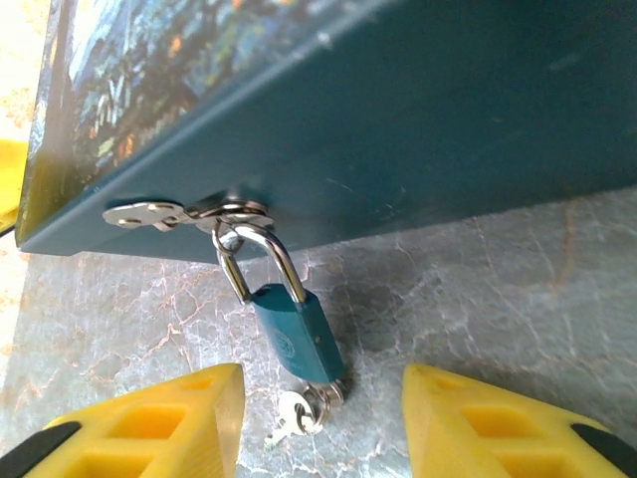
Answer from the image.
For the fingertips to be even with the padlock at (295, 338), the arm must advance 0.5 in.
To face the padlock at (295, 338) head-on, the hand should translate 0.3 in left and 0.1 in up.
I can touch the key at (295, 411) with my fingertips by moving 0.4 in left, 1.2 in down and 0.6 in forward.
